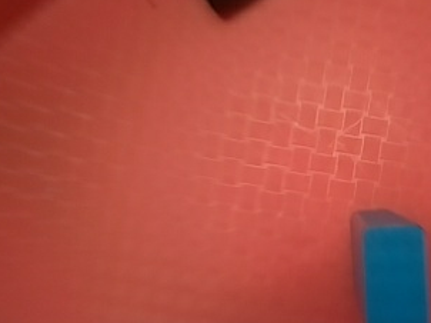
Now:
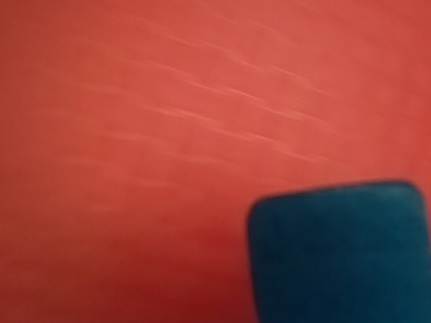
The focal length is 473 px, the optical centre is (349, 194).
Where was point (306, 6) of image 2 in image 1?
[338, 83]
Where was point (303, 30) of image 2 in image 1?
[338, 99]
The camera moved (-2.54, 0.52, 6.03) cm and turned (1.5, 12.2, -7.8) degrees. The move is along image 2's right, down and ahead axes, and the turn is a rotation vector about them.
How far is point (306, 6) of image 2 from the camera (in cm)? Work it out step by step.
In image 1: (338, 83)
Lens distortion: small
With the camera's turn undone = (338, 83) rotated by (-1.5, -12.2, 7.8) degrees = (251, 86)
Shift in y = 86 - 6 = 80 px
Pixels from centre = 86 - 194 = -108 px
Depth = (focal length * move down - pixels from centre * move ahead) / shift = (473 * 0.52 - (-108) * 6.03) / 80 = (245.96 - (-651.24)) / 80 = 897.2 / 80 = 11.2 cm
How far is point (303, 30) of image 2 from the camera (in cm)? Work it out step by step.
In image 1: (338, 99)
Lens distortion: small
With the camera's turn undone = (338, 99) rotated by (-1.5, -12.2, 7.8) degrees = (248, 102)
Shift in y = 102 - 30 = 72 px
Pixels from centre = 102 - 194 = -92 px
Depth = (focal length * move down - pixels from centre * move ahead) / shift = (473 * 0.52 - (-92) * 6.03) / 72 = (245.96 - (-554.76)) / 72 = 800.72 / 72 = 11.1 cm
